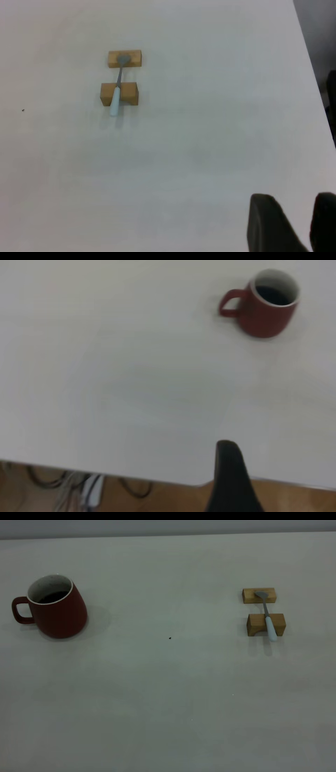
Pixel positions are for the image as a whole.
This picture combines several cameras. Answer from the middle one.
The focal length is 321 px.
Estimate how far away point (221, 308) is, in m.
0.574
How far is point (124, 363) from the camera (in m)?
0.539
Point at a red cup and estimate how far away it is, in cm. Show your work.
Location: (266, 306)
Edge pixels: (245, 288), (290, 320)
Span in pixels = √((290 - 245)² + (320 - 288)²) = 55 px
True span ≈ 8.9 cm
Depth = focal length × true span / span in pixels = 321 × 8.9 / 55 = 51.9 cm
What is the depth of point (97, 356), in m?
0.541
